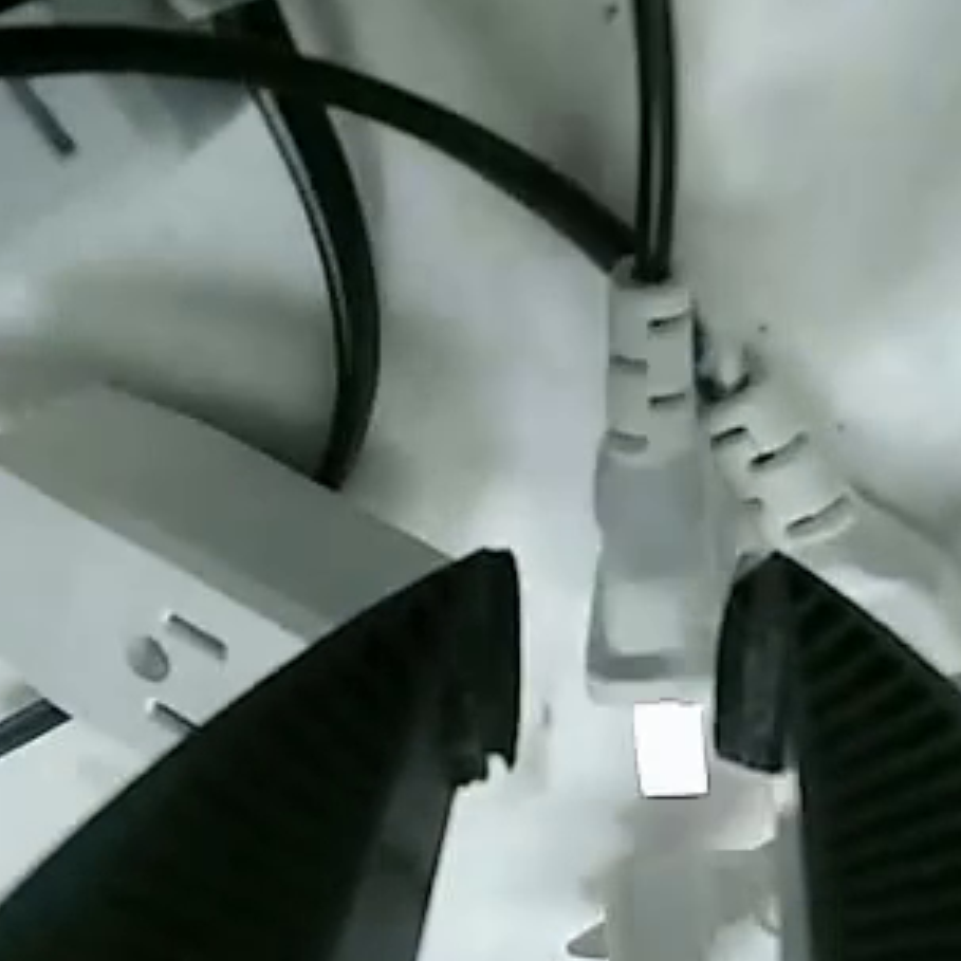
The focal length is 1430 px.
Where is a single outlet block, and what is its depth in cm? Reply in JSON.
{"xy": [160, 575], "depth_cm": 13.4}
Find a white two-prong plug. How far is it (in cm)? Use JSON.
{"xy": [645, 531], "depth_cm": 13.0}
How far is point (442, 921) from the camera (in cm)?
19.7
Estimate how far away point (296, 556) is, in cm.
13.6
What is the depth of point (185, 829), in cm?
9.4
